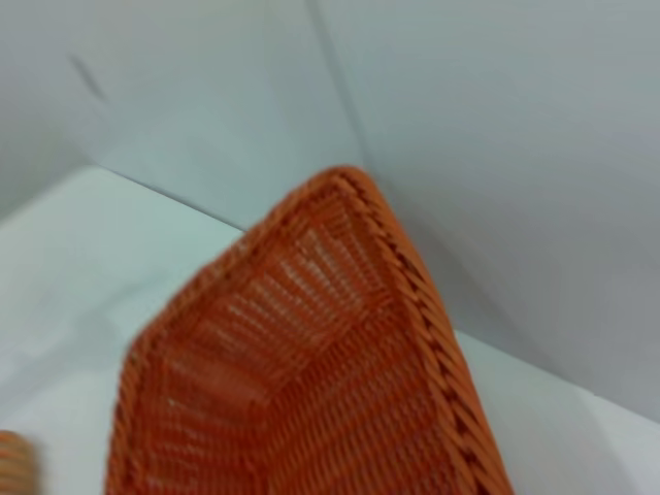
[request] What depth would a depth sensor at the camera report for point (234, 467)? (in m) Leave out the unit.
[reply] 0.396
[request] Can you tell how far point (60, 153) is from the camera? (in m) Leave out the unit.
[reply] 0.887
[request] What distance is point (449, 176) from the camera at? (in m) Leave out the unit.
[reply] 0.318
